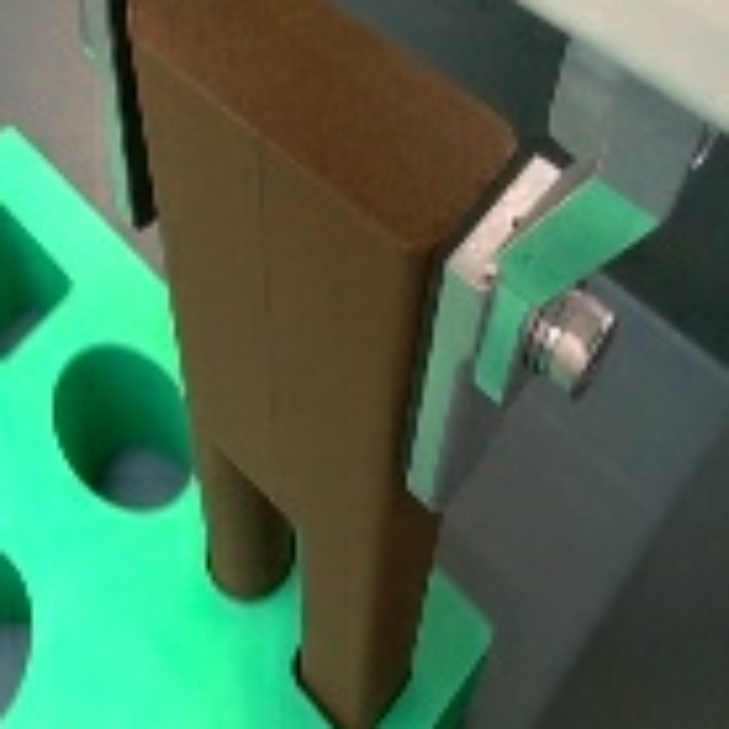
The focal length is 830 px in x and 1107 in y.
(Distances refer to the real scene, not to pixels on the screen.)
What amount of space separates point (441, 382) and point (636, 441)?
218mm

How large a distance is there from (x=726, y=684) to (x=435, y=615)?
80mm

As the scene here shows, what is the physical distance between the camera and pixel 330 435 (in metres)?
0.144

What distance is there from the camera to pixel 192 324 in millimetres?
160

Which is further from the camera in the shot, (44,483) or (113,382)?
(113,382)

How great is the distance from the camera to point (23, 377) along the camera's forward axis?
0.264m

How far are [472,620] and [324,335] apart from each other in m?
0.122

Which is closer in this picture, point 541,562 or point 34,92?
point 541,562

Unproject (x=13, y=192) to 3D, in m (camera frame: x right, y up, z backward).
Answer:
(-0.131, 0.049, -0.300)

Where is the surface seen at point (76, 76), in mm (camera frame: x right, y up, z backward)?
(-141, 106, -400)

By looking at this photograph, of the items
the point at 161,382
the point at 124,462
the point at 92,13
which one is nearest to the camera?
the point at 92,13

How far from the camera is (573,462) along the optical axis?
314mm

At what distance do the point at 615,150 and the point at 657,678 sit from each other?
0.187 m

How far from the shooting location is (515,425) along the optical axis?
0.321m

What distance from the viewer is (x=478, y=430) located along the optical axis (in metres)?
0.130

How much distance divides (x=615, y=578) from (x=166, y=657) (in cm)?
15.9

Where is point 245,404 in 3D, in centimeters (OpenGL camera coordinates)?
(-2.3, -0.6, -16.1)

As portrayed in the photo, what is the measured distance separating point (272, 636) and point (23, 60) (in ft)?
0.941

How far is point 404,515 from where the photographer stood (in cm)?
15.3

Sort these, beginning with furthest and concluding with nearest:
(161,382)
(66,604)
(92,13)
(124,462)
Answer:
1. (124,462)
2. (161,382)
3. (66,604)
4. (92,13)

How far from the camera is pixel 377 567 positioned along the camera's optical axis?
15.9cm

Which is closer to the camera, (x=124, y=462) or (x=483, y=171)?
(x=483, y=171)

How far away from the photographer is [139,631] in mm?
227
